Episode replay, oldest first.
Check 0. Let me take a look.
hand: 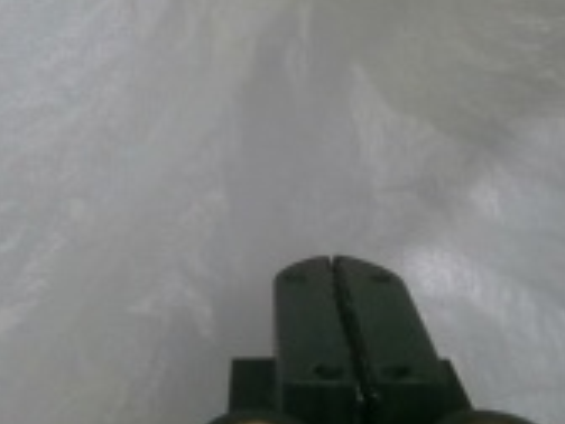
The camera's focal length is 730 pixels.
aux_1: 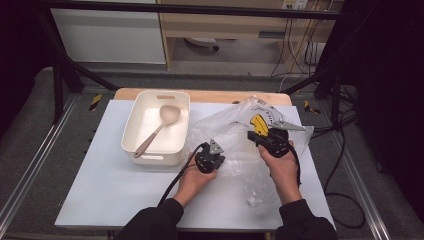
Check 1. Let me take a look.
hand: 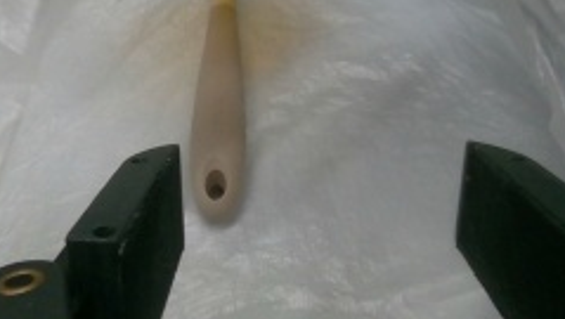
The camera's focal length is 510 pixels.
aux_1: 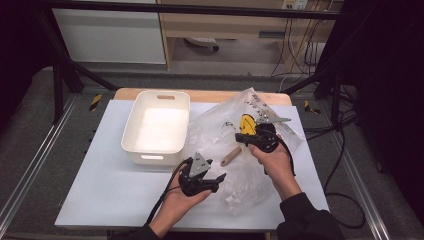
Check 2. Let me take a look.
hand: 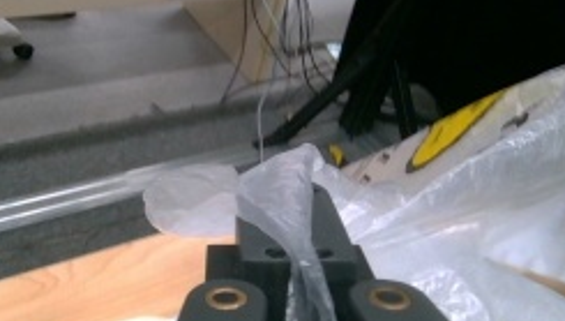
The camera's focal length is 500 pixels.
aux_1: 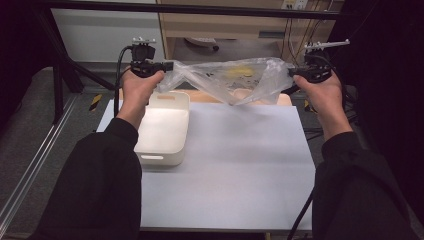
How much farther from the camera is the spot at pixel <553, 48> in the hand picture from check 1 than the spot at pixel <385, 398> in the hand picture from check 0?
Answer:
199 mm
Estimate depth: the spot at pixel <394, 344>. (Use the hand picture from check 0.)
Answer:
88 mm
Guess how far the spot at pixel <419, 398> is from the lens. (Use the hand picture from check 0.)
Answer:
80 mm
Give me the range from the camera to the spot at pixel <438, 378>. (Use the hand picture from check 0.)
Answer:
81 mm
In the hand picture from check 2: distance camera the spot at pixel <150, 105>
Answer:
1547 mm
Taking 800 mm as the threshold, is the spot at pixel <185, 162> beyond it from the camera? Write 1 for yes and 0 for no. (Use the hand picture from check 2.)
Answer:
1
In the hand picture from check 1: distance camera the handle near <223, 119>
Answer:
225 mm
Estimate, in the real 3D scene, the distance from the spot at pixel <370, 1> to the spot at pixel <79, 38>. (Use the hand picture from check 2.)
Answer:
994 mm
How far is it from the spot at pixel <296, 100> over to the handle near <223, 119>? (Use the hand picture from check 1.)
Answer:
39 mm
